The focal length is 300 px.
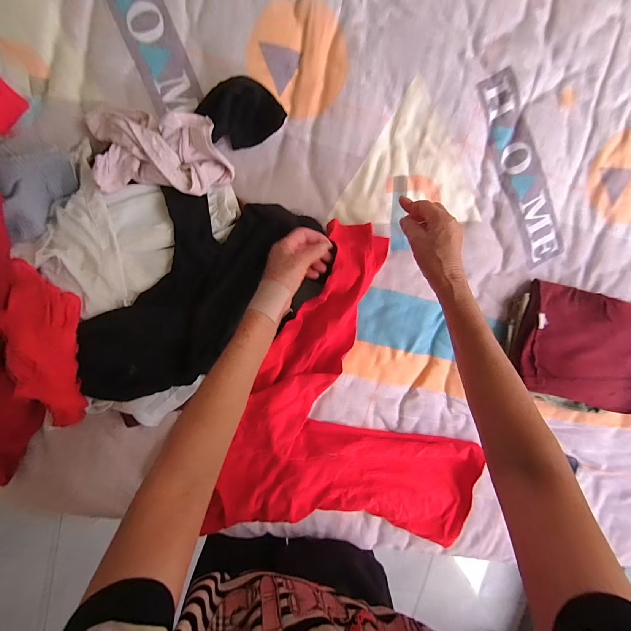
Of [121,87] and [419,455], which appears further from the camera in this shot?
[419,455]

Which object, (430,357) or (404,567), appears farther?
(404,567)

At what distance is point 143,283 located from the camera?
0.41 meters

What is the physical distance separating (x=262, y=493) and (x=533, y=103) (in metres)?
0.77

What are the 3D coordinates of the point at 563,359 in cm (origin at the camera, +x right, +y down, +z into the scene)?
(40.4, 7.2, 48.7)

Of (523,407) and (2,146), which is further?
(2,146)

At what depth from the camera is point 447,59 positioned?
44.8 cm

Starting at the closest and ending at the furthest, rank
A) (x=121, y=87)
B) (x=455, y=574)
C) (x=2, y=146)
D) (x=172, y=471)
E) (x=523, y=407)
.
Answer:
(x=172, y=471) < (x=523, y=407) < (x=2, y=146) < (x=121, y=87) < (x=455, y=574)

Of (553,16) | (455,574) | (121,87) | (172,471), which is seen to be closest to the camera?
(172,471)

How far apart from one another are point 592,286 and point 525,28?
1.420ft

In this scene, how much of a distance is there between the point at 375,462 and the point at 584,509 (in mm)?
310

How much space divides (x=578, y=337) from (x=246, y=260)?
543mm

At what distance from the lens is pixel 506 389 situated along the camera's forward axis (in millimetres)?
286

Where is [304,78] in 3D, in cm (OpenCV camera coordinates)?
(-1.6, -34.5, 43.5)

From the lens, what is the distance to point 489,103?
47.4 cm

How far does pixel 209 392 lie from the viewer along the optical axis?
0.29m

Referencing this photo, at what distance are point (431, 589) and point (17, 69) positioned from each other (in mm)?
1963

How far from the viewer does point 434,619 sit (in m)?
1.25

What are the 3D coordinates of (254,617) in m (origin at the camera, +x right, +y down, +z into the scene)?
(-0.044, 0.220, 0.217)

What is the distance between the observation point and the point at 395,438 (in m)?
0.51

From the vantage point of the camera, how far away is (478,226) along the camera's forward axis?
1.611 ft

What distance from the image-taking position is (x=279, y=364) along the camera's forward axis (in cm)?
46.0

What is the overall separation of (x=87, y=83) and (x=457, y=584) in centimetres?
188.4
